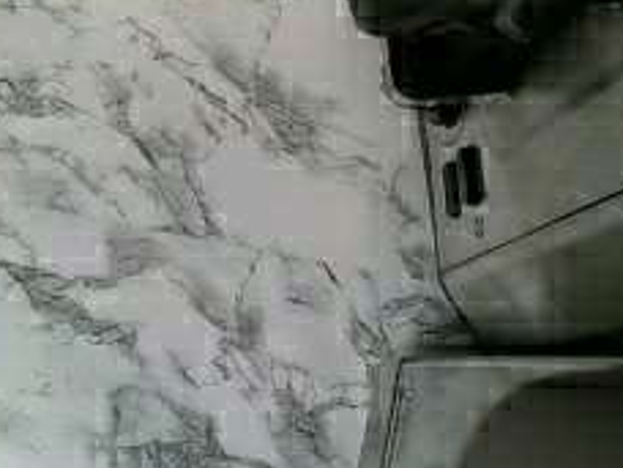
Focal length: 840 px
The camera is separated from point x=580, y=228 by 172 mm.
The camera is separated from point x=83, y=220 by 268 mm.
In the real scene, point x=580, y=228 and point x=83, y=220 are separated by 159 mm, point to point.
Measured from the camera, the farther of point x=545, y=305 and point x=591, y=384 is point x=545, y=305.
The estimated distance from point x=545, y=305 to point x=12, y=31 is 190 mm.
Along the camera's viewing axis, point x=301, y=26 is 290 mm out.
